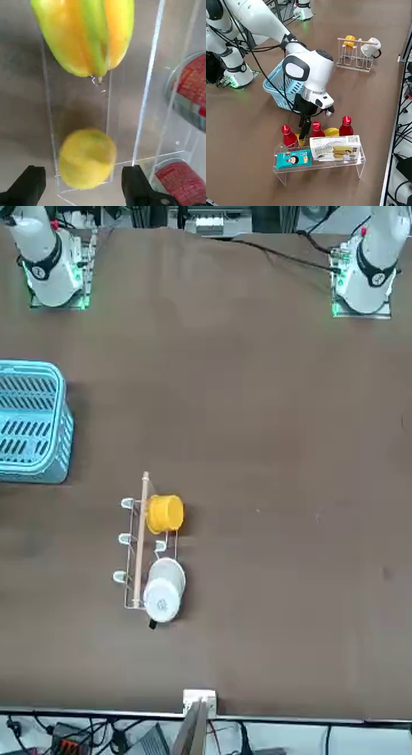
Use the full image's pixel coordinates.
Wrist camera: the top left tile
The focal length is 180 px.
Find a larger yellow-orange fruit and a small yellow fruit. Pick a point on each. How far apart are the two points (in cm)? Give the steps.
Larger yellow-orange fruit: at (86, 32), depth ≈ 11.8 cm
Small yellow fruit: at (86, 158), depth ≈ 18.1 cm
Difference in the image plane ≈ 10.0 cm
Depth difference = 18.1 − 11.8 = 6.3 cm
Straight-line distance = √(difference in the image plane² + depth difference²) = √(10.0² + 6.3²) = 11.8 cm
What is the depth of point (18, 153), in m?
0.222
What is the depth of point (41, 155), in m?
0.233
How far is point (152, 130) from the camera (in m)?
0.269
